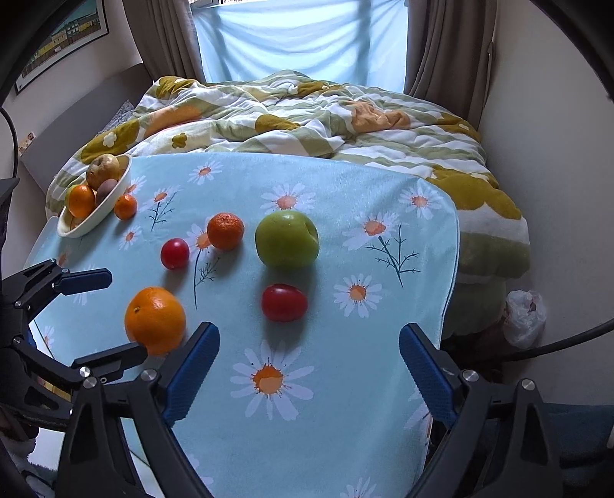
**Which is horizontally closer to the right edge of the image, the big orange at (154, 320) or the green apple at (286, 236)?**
The green apple.

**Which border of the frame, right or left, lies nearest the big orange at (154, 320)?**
Left.

